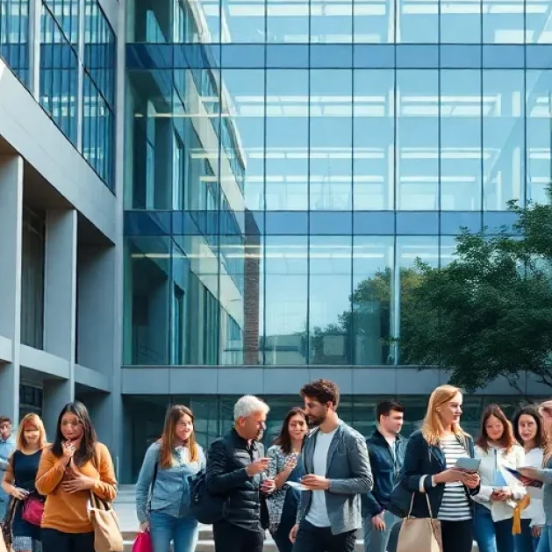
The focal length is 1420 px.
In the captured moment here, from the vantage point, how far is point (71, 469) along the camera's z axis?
10005mm

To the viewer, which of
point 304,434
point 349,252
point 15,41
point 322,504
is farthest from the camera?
point 349,252

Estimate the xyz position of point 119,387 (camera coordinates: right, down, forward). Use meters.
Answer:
(-4.67, 3.33, 42.50)

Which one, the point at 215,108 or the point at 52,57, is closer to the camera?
the point at 52,57

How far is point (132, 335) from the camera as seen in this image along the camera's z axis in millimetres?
42812

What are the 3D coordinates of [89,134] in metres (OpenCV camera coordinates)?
(-5.00, -3.80, 38.25)

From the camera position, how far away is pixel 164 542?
11.6 metres

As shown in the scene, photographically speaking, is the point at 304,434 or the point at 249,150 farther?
the point at 249,150

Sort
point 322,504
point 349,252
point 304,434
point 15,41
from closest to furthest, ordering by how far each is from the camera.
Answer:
1. point 322,504
2. point 304,434
3. point 15,41
4. point 349,252

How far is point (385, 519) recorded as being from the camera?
1312 cm

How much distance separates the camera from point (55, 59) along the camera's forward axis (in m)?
33.6

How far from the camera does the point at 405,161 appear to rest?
42.4 meters

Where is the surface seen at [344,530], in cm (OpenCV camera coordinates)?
(48, 180, 1001)

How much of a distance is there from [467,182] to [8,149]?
1701cm

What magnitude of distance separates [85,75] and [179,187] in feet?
21.0

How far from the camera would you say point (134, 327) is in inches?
1686

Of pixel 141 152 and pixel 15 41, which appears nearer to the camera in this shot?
pixel 15 41

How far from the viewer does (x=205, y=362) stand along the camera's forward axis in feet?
139

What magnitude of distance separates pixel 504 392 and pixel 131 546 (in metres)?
21.5

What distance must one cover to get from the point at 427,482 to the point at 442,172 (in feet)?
107

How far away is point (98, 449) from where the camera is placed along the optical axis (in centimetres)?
1031

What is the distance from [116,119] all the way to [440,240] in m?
10.3

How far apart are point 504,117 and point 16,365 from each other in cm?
1866
